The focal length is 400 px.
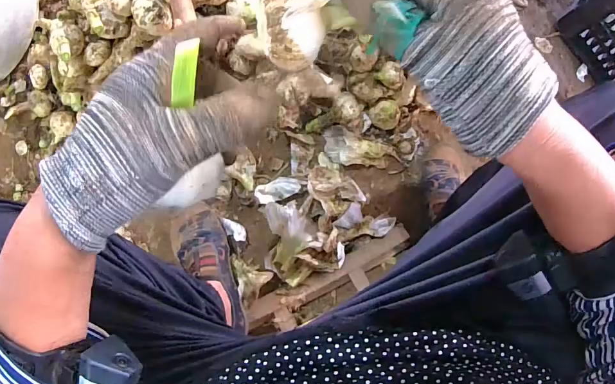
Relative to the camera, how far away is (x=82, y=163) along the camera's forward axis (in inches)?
6.50

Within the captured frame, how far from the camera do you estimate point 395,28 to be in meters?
0.170

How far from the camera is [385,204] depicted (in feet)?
2.148

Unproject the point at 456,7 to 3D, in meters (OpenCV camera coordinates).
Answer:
(0.068, -0.080, 0.154)

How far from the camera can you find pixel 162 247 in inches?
24.86

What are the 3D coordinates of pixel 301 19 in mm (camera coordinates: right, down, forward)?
(-3, -88, 188)

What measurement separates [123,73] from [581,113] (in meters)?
0.329

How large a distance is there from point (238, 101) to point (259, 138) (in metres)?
0.456

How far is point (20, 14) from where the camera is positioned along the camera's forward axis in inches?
20.90

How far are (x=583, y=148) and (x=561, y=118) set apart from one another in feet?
0.065

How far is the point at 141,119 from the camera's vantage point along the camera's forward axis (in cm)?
17.4

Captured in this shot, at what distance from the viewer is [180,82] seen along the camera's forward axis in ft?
0.577

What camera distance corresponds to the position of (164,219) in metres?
0.622

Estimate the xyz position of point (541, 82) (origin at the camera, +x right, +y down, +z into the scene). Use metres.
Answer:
(0.109, -0.047, 0.155)

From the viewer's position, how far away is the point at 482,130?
6.67 inches
